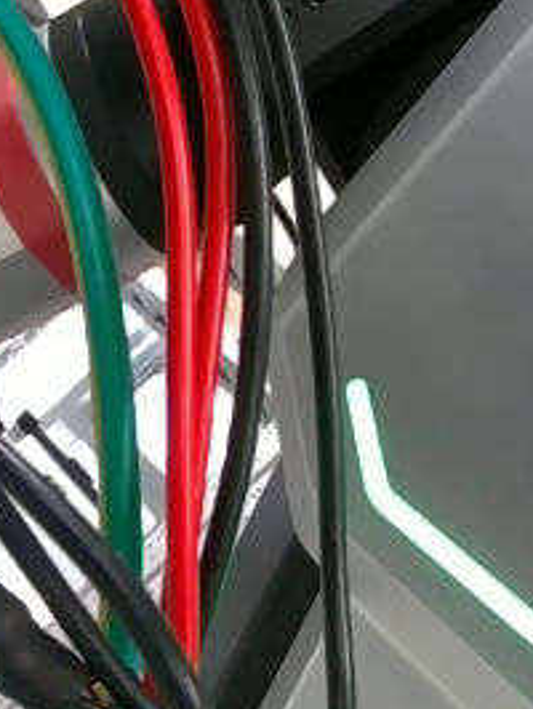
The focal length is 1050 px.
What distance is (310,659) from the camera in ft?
0.61

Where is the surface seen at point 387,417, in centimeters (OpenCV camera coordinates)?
(2.1, 1.1, 18.5)

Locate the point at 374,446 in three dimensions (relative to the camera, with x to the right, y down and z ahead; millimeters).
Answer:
(19, 16, 185)

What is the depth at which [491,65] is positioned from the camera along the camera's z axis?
192 millimetres

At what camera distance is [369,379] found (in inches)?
7.41

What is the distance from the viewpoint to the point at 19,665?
89 mm

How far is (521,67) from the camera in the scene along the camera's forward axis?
18.6 centimetres

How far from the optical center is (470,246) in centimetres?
18.4

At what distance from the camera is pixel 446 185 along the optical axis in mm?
188

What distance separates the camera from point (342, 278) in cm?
19.5

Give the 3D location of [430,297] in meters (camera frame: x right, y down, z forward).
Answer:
(0.028, -0.010, 0.186)

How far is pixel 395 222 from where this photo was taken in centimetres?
19.1
